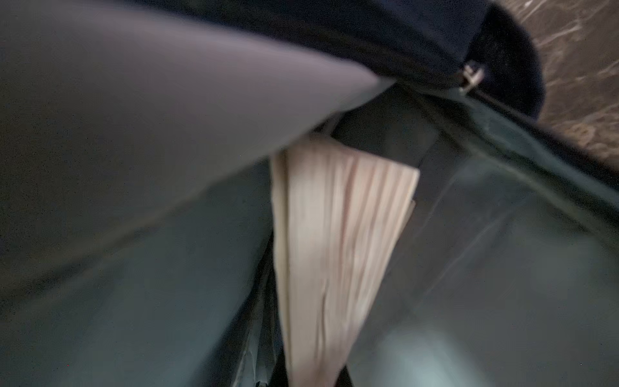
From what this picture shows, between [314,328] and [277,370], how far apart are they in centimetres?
1.6

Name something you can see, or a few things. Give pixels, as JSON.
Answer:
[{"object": "book", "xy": [335, 234]}]

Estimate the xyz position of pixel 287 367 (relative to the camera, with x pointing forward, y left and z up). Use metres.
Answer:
(0.065, 0.006, -0.049)

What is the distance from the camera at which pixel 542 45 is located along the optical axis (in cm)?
14.4

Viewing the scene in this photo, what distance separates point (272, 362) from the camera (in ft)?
0.451

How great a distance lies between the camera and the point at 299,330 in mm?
71

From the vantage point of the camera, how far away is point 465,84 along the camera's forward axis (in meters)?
0.073

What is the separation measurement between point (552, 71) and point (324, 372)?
8.13 inches

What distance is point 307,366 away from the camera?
0.067 m

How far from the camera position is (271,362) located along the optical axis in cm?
13.9

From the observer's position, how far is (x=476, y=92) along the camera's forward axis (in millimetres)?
73

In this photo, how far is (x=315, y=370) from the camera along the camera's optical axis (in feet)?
0.214

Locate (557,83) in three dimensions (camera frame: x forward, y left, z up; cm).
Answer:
(13.3, -15.4, 6.4)
